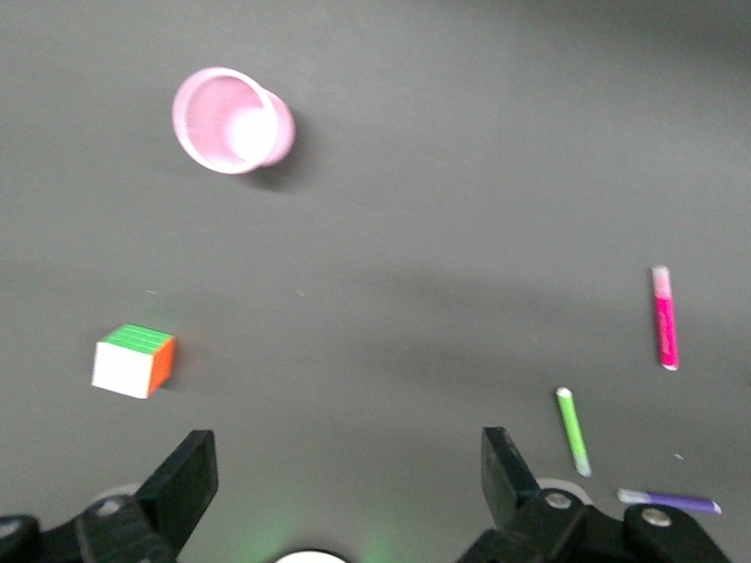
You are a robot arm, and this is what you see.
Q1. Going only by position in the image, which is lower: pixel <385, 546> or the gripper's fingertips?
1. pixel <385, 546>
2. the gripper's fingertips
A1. 1

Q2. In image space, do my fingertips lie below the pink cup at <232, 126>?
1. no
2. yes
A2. 2

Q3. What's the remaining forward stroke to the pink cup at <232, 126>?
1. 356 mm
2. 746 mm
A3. 1

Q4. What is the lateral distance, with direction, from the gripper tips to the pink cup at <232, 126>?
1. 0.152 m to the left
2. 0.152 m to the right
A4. 1

